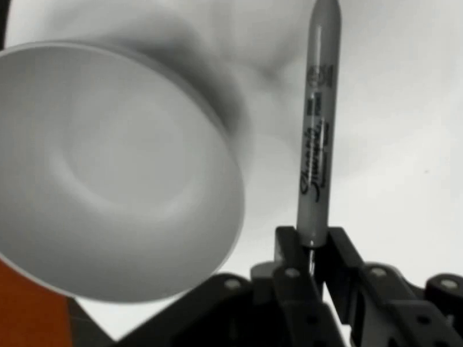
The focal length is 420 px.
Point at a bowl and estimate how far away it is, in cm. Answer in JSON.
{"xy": [107, 173], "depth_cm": 30.3}
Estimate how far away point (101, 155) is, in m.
0.30
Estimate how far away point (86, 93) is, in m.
0.27
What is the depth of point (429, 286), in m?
0.12
